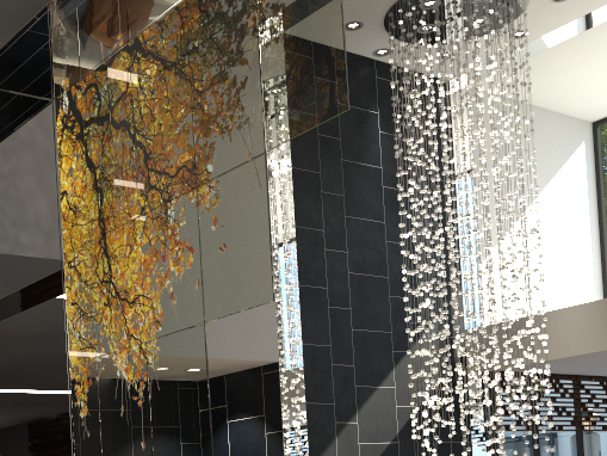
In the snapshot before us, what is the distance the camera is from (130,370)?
4681mm

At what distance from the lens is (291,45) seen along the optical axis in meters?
4.07

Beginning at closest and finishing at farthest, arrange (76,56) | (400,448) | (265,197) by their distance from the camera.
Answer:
(76,56), (265,197), (400,448)

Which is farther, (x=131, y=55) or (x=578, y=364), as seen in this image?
(x=578, y=364)

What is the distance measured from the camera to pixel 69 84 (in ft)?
11.1

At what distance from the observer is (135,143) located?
15.9 feet

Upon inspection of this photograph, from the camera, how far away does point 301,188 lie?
1025cm

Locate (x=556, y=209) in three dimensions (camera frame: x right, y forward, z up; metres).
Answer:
(2.95, 12.91, 0.15)

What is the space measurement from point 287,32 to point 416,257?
5.73 meters

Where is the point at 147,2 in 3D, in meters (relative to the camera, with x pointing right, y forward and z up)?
(-0.42, 2.95, 0.58)

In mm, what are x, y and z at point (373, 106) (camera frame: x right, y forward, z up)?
(687, 11185, 1160)

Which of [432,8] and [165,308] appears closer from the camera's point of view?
[165,308]

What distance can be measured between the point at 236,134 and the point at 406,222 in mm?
6993

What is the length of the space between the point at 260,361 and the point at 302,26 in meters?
5.73

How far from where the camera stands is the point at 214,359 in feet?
30.0

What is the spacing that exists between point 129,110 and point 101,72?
339mm

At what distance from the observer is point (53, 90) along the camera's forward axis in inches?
134

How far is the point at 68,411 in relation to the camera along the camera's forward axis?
126 inches

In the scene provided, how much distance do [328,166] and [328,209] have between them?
426 mm

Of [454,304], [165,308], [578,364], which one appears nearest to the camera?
[165,308]

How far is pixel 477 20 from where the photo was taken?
10.8 m

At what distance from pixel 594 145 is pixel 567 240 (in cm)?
141

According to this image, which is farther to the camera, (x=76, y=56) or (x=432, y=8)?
(x=432, y=8)
